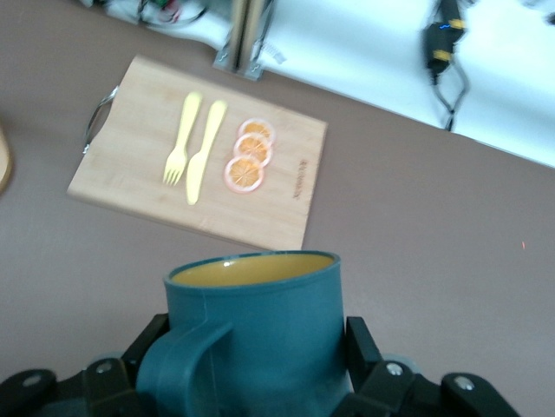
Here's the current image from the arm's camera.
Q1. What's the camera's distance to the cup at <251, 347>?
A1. The cup at <251, 347> sits about 4.3in away.

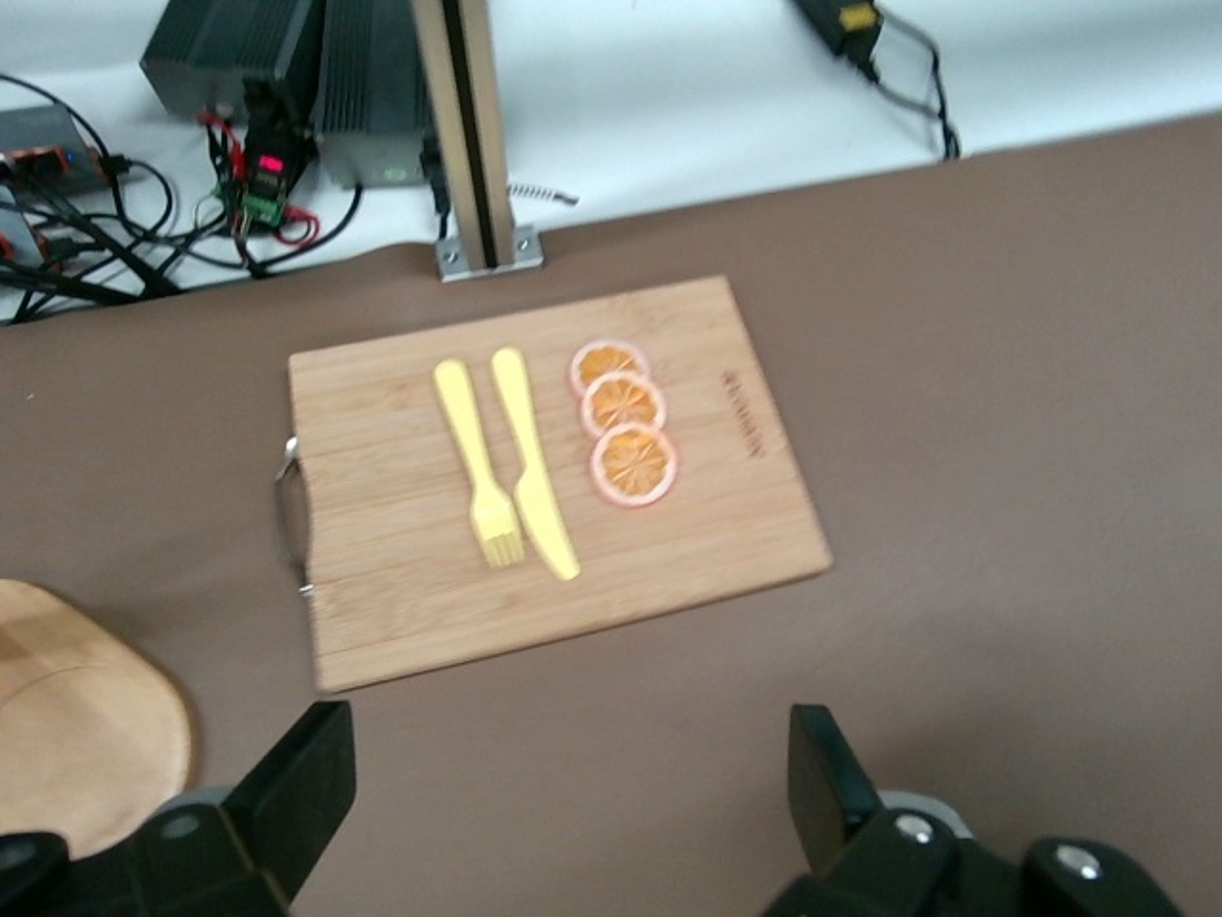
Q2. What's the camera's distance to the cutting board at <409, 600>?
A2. The cutting board at <409, 600> sits about 18.2in away.

